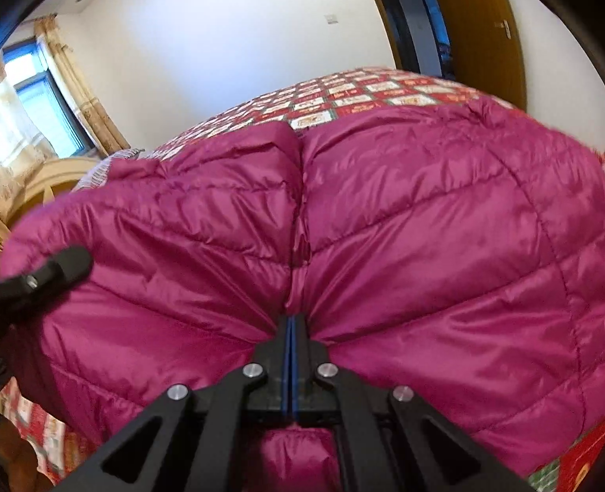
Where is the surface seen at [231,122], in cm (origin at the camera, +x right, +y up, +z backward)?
(-22.5, 40.9, -69.1)

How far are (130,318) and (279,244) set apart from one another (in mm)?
90

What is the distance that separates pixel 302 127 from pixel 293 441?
1.348ft

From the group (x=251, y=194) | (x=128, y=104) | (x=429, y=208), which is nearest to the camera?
(x=429, y=208)

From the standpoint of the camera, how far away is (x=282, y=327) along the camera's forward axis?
0.101 meters

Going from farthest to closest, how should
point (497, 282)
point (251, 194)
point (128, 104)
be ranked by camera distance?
point (128, 104)
point (251, 194)
point (497, 282)

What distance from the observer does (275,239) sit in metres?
0.124

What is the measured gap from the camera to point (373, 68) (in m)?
0.829

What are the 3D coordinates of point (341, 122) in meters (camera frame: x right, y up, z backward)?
(0.034, 0.105, -0.183)

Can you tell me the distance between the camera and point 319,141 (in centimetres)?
17.7

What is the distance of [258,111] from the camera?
656 millimetres

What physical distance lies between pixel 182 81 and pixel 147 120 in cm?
51.7

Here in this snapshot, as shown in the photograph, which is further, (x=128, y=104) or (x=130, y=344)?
(x=128, y=104)

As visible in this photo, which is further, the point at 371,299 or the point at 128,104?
the point at 128,104

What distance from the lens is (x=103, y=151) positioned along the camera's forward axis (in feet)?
4.218

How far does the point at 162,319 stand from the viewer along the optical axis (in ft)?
0.347

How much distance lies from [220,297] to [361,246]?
0.073 metres

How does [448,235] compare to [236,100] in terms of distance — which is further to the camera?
[236,100]

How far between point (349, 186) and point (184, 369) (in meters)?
0.123

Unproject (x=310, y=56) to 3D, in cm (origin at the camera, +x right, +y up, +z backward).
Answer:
(8.6, 158.8, -155.3)

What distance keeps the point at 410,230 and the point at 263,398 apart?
0.294 ft

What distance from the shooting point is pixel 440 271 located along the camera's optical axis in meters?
0.088

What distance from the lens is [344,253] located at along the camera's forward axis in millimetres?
112
